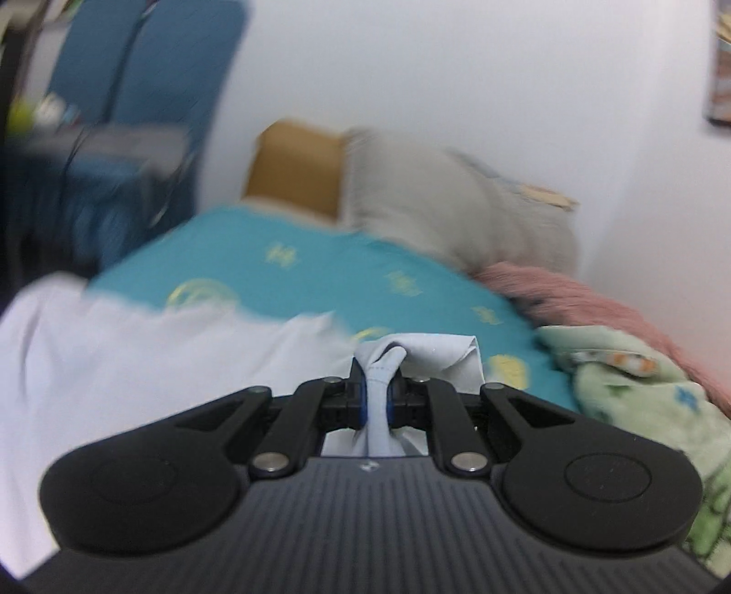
Which lies at the greater depth: the teal bedsheet located at (320, 270) or the white T-shirt located at (137, 347)? Answer in JSON.
Answer:
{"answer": "teal bedsheet"}
What distance is the surface at (185, 49) from the camera at in cm? Answer in JSON.
Answer:
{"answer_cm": 71.9}
i need the depth for the surface at (547, 378)
Report lengths in cm. Answer in JSON.
Answer:
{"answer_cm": 45.8}
